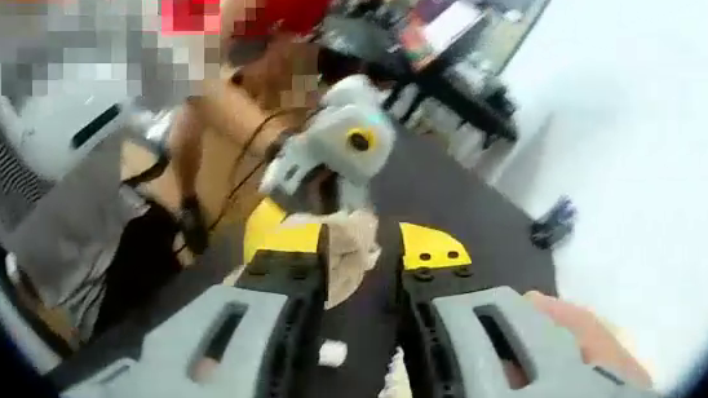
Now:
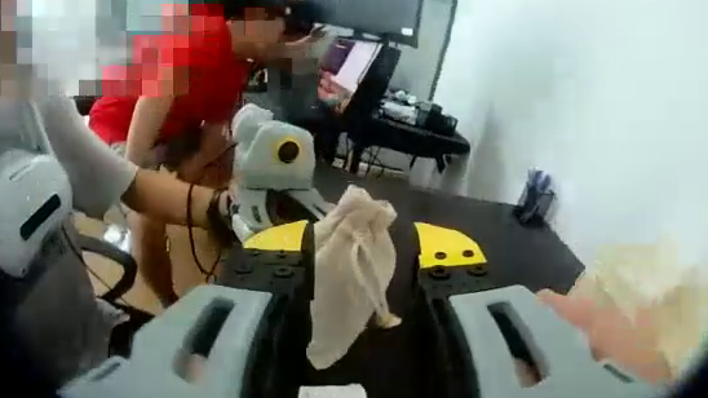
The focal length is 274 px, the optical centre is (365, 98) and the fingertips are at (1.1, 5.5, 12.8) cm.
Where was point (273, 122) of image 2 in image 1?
[360, 105]
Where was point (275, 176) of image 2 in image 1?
[338, 157]
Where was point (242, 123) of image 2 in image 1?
[334, 93]
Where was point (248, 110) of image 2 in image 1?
[343, 84]
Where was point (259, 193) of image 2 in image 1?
[311, 159]
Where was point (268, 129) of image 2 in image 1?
[354, 113]
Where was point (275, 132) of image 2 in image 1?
[359, 119]
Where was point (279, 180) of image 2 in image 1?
[340, 163]
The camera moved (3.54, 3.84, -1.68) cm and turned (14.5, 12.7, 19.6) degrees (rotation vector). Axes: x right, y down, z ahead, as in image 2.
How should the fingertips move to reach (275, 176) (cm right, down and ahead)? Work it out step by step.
Match in image 1: (338, 157)
Lens distortion: too large to triangulate
Depth by eye: about 24.5 cm
Right of the camera: about -8.6 cm
Down from the camera: about 7.4 cm
Offset = (right, down, depth) - fingertips = (-8.6, 7.4, 24.5) - (1.1, 5.5, 12.8) = (-9.7, 1.9, 11.7) cm
Between the fingers? no
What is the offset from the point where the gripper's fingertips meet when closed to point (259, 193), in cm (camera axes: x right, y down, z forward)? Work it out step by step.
Match in image 1: (311, 159)
Lens distortion: too large to triangulate
Depth by eye: about 23.2 cm
Right of the camera: about -10.0 cm
Down from the camera: about 8.9 cm
Offset = (right, down, depth) - fingertips = (-10.0, 8.9, 23.2) - (1.1, 5.5, 12.8) = (-11.1, 3.4, 10.4) cm
Between the fingers? no
